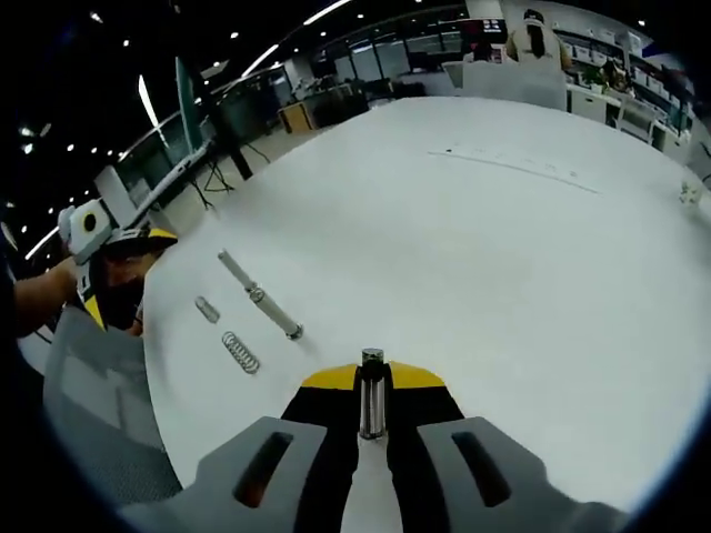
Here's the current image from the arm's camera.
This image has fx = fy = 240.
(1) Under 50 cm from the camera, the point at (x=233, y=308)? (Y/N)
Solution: Y
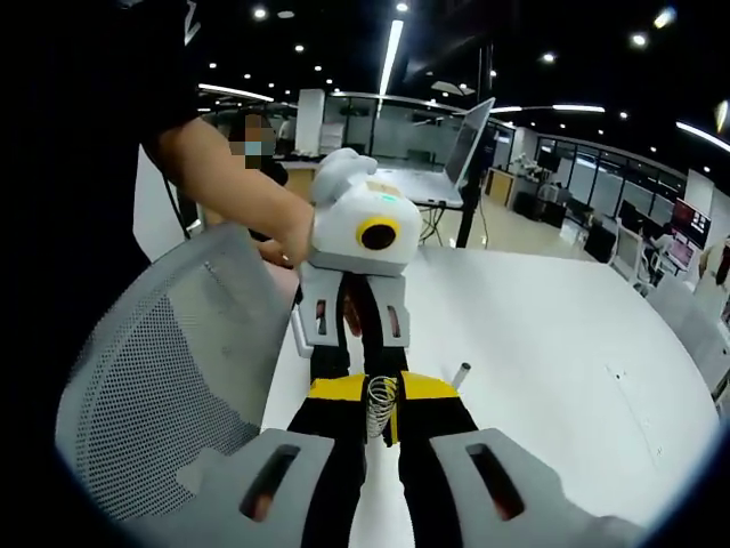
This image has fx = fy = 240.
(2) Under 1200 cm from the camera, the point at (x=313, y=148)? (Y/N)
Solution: Y
